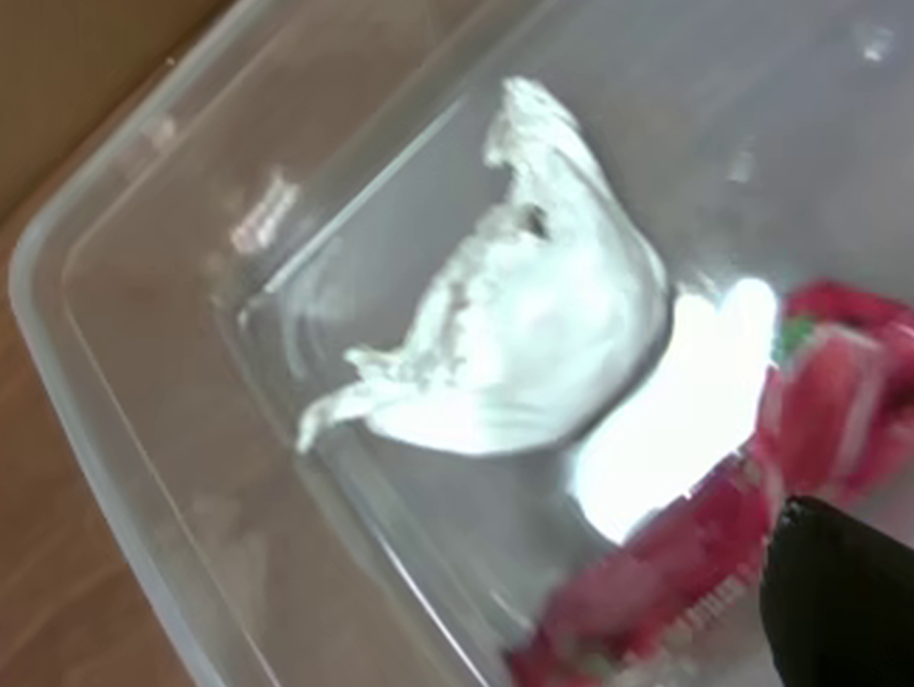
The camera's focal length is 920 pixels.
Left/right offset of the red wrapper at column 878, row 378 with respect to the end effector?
right by 132 mm

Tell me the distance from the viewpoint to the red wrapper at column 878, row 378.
216 mm

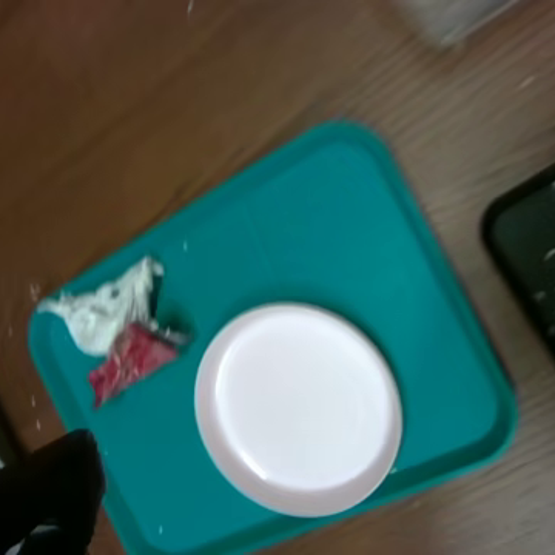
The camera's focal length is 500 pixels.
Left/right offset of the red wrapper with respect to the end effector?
left by 183 mm

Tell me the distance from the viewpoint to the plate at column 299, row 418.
448 mm

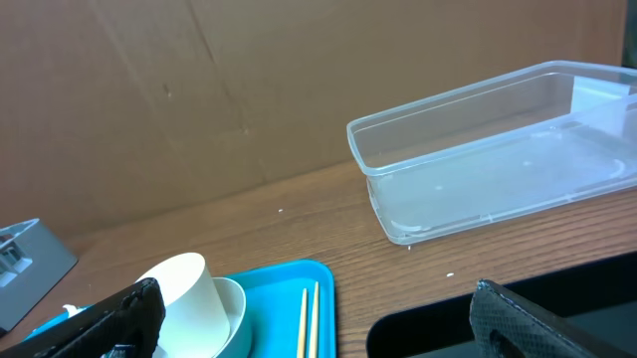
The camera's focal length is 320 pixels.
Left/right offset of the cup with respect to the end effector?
left by 105 mm

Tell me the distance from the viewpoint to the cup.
279 mm

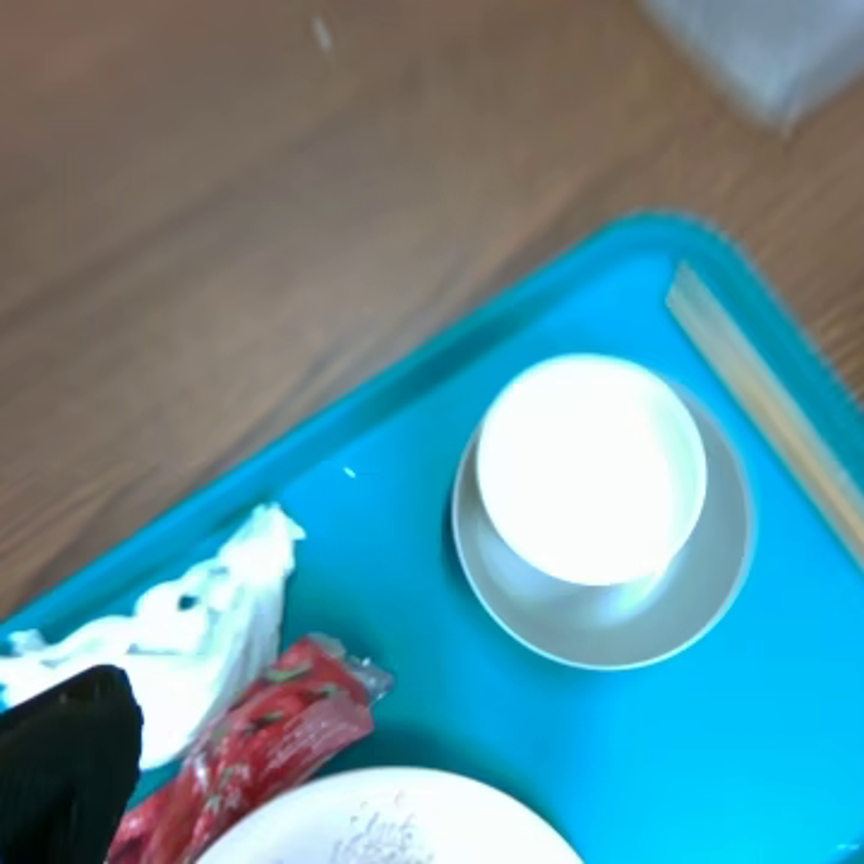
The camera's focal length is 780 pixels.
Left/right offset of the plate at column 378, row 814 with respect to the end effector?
left by 54 mm

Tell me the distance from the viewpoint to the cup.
263 mm

